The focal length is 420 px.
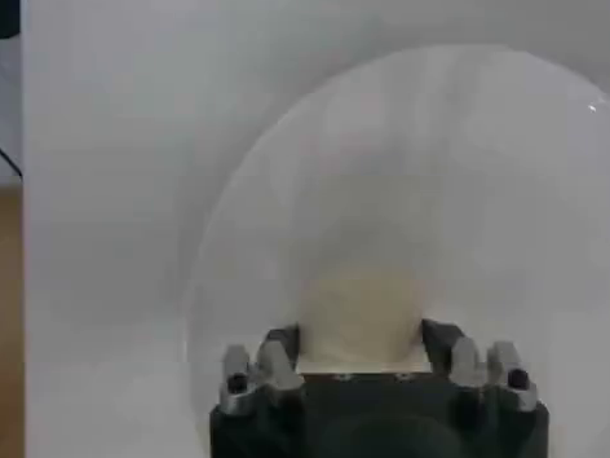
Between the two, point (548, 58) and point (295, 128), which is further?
point (548, 58)

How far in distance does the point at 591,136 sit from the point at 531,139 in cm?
3.7

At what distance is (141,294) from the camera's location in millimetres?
230

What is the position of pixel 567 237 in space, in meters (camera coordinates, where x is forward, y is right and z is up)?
(0.247, 0.164, -0.005)

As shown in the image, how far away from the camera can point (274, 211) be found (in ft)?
0.736

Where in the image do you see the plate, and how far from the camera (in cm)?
(508, 184), 24.2 cm

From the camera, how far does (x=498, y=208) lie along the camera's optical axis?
24.3cm

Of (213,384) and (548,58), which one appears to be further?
(548,58)

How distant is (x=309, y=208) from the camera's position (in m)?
0.230

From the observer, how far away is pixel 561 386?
24.9 centimetres

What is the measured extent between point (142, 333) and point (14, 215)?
824mm

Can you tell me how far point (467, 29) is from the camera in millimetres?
245

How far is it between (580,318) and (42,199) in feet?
1.037

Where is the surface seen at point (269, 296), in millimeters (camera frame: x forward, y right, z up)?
(228, -19, -36)

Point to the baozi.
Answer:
[363,311]

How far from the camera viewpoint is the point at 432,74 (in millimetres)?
226

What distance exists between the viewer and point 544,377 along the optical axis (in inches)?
9.76

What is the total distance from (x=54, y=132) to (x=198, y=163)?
7.1 centimetres
